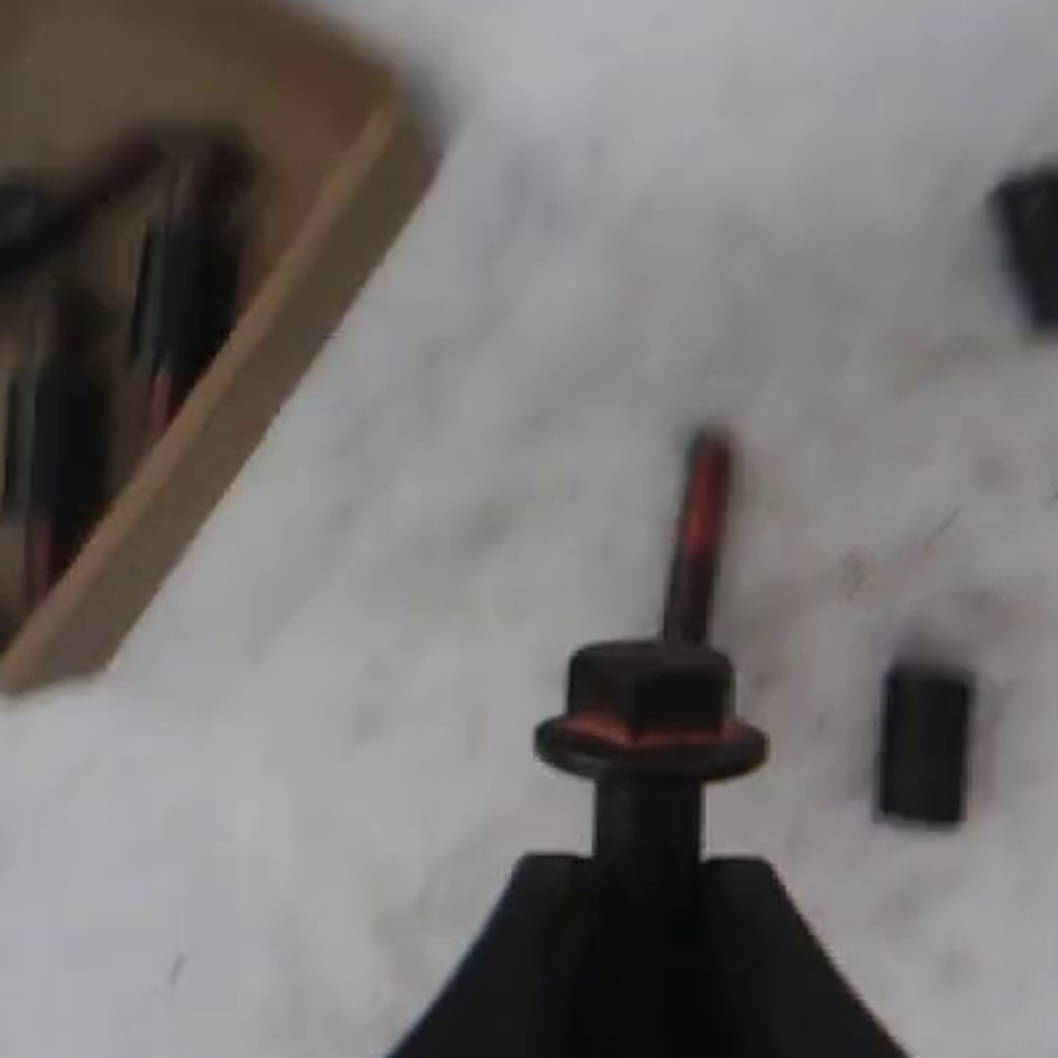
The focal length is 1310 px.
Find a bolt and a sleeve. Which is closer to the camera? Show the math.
Bolt: pixel (654, 715), depth ≈ 11.1 cm
Sleeve: pixel (920, 744), depth ≈ 26.8 cm
Compare the depths: 11.1 < 26.8
Closer to the camera: bolt
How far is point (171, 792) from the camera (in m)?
0.294
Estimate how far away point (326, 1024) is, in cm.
28.9
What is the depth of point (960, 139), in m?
0.290
